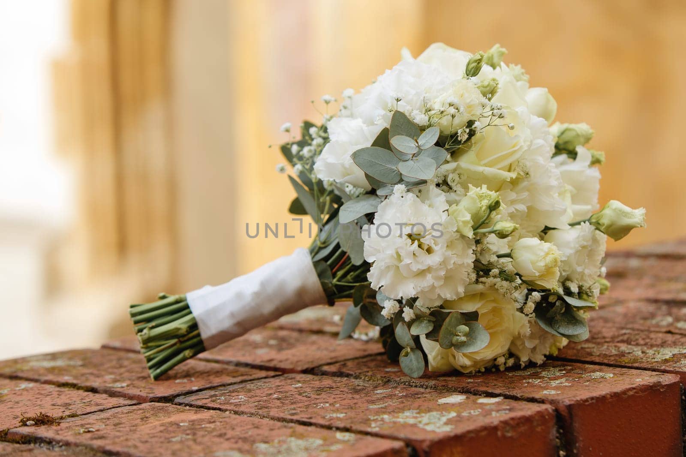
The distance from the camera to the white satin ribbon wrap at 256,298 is 74 cm.
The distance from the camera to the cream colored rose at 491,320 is 68 cm.
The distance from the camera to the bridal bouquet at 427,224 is 64 cm.
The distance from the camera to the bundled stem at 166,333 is 74 cm.
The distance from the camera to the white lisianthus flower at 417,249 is 64 cm.
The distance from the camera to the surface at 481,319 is 67 cm.
